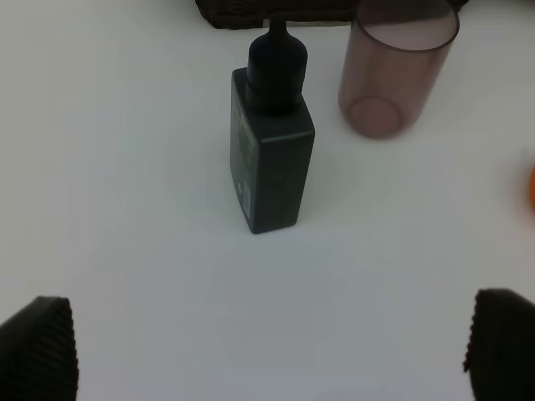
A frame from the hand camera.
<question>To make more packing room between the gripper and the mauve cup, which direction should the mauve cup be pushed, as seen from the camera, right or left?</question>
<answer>right</answer>
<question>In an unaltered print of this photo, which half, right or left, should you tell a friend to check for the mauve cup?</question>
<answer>right</answer>
